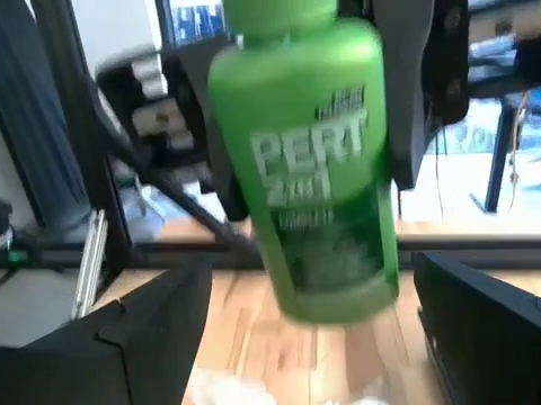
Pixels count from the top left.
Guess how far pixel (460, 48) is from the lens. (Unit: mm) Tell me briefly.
Approximately 126 millimeters.
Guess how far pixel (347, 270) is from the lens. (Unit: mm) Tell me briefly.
Approximately 94 millimeters.
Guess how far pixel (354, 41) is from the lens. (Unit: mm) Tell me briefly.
Approximately 73 millimeters.
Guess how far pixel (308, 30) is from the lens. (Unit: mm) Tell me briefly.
Approximately 74 millimeters.
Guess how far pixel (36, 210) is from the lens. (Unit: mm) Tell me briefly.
Approximately 2544 millimeters.
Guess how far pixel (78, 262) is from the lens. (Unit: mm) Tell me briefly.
Approximately 613 millimeters.
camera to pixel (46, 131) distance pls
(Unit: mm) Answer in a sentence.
The depth is 2496 millimeters.
